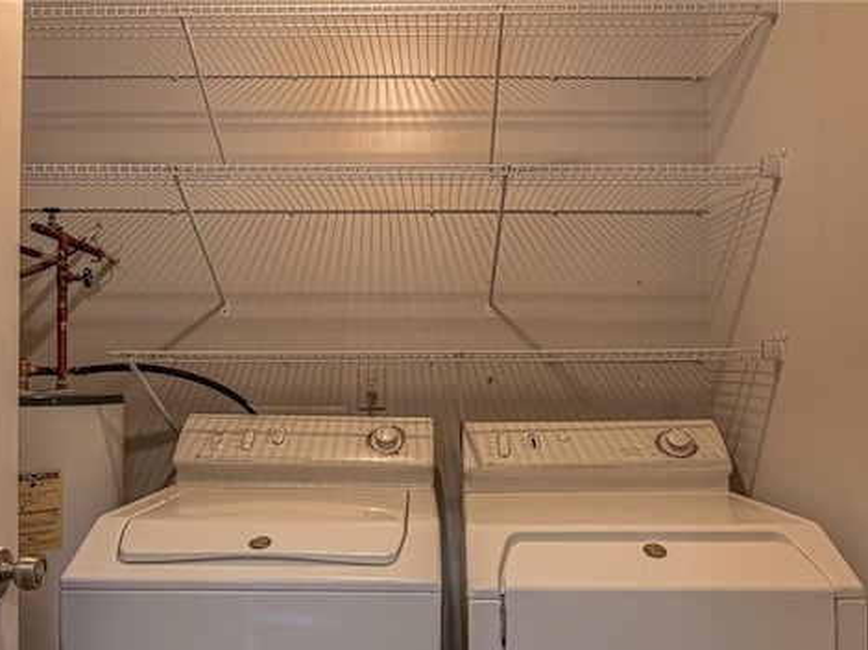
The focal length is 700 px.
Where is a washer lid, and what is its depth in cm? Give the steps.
Pixel: (270, 529)
Edge pixels: (122, 532), (403, 521)
Apparent size = √((403 − 122)² + (532 − 521)²) = 281 px
Real size ≈ 47.0 cm
Distance = focal length × real size ÷ apparent size = 700 × 47.0 ÷ 281 = 117.1 cm
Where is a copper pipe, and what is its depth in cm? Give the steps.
Pixel: (63, 285)
Edge pixels: (63, 229), (63, 388)
Apparent size = 388 − 229 = 159 px
Real size ≈ 34.8 cm
Distance = focal length × real size ÷ apparent size = 700 × 34.8 ÷ 159 = 153.2 cm
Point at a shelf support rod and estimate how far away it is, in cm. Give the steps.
Pixel: (204, 87)
Edge pixels: (181, 13), (224, 163)
Apparent size = √((224 − 181)² + (163 − 13)²) = 156 px
Real size ≈ 34.9 cm
Distance = focal length × real size ÷ apparent size = 700 × 34.9 ÷ 156 = 156.6 cm
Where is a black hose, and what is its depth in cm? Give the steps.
Pixel: (156, 372)
Edge pixels: (37, 368), (257, 410)
Apparent size = √((257 − 37)² + (410 − 368)²) = 224 px
Real size ≈ 54.7 cm
Distance = focal length × real size ÷ apparent size = 700 × 54.7 ÷ 224 = 170.9 cm
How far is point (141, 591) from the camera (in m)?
1.088
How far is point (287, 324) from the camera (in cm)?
177.1
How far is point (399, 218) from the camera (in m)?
1.765
